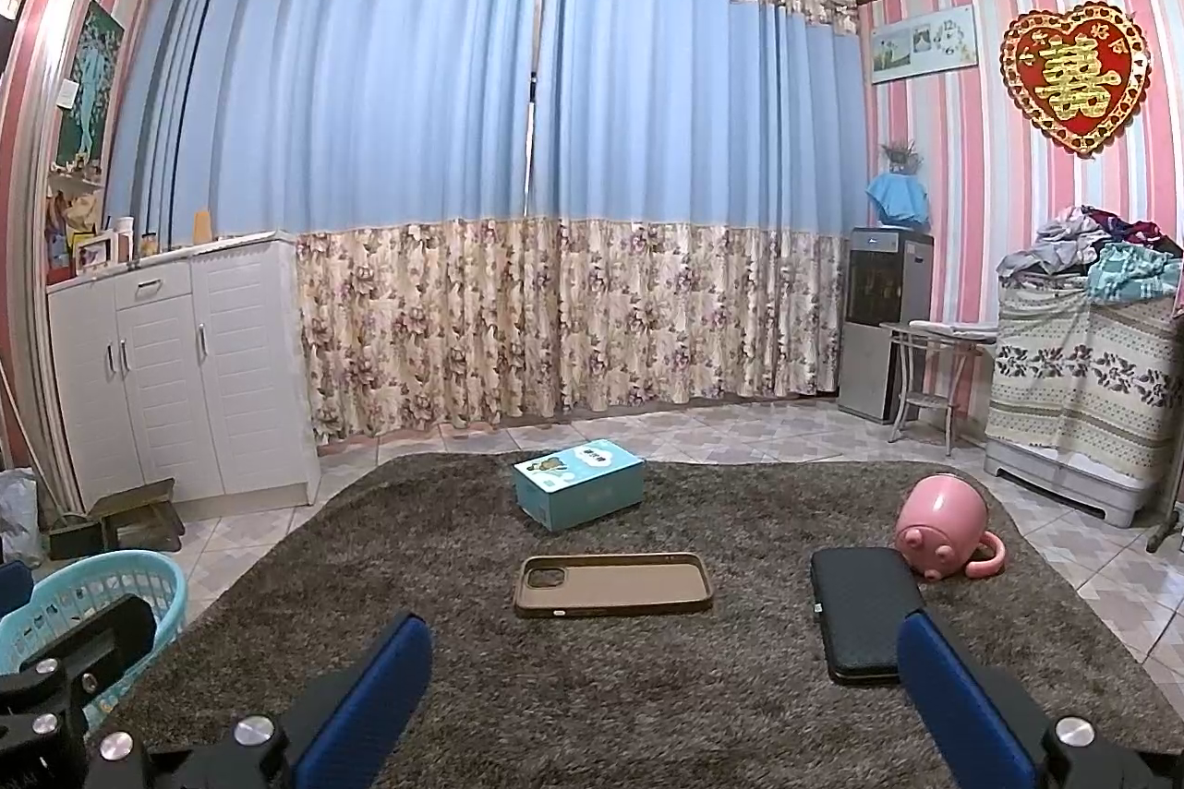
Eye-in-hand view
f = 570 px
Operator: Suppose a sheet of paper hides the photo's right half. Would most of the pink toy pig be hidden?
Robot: Yes.
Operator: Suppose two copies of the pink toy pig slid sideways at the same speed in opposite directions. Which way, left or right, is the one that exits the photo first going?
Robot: Right.
